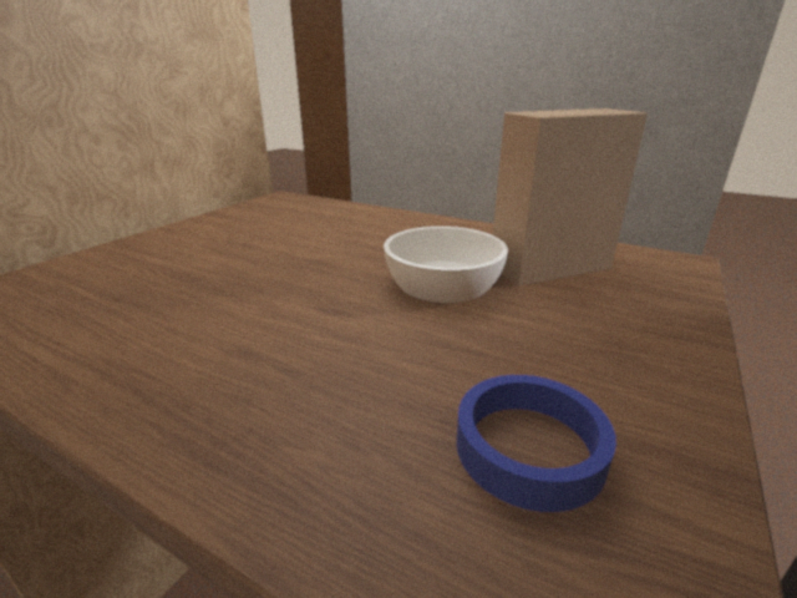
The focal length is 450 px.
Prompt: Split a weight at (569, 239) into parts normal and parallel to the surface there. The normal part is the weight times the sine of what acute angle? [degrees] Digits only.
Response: 0

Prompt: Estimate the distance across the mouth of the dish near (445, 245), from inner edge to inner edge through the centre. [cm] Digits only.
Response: 13

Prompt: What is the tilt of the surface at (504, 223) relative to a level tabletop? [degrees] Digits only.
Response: 90

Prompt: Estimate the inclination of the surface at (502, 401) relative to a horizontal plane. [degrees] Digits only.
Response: 90

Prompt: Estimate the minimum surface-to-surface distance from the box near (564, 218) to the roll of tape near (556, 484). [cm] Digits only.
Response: 20

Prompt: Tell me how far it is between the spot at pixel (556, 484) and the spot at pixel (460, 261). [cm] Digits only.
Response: 35

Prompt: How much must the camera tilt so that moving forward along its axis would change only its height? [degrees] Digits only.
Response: 63

